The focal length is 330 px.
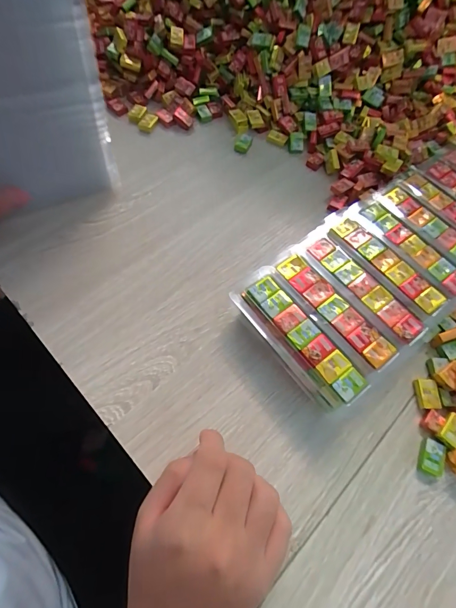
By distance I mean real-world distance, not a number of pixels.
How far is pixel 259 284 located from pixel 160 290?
4.06 inches

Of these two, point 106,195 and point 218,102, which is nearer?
point 106,195

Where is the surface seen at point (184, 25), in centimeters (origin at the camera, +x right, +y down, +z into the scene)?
(-6.0, -38.0, 45.6)

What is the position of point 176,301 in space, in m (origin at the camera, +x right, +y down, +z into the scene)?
(-0.051, -0.002, 0.330)

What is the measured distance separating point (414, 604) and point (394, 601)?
14 mm

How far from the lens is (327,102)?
17.37 inches

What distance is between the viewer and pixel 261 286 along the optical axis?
0.967 ft

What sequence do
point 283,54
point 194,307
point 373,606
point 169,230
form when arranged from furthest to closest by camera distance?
point 283,54
point 169,230
point 194,307
point 373,606

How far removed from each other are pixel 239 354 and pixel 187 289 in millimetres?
85

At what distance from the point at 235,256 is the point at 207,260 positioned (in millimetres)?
30

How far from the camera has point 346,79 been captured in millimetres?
446

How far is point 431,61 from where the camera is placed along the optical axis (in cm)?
43.2

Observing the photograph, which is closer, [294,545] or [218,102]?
[294,545]

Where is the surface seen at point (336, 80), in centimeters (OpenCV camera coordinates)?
(14.5, -29.9, 44.7)

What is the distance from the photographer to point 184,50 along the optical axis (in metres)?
0.451

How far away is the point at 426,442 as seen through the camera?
27.6cm

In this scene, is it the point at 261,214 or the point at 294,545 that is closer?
the point at 294,545

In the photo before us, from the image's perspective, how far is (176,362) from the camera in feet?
0.991

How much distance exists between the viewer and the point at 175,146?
435 millimetres

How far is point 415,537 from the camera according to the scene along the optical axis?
251 mm

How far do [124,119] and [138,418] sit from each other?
1.264 feet

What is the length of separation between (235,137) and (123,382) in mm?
342

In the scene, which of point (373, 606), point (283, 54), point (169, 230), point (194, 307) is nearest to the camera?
point (373, 606)
